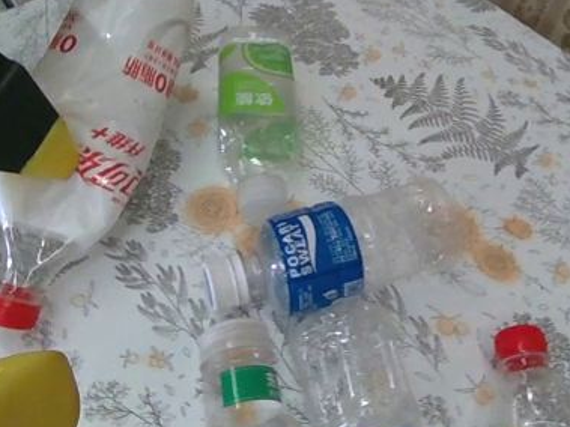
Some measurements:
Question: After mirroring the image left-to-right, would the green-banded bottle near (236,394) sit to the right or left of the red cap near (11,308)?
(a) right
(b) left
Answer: b

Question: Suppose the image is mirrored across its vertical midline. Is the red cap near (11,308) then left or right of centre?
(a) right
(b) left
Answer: a

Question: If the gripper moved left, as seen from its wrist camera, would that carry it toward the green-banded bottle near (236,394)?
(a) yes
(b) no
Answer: a

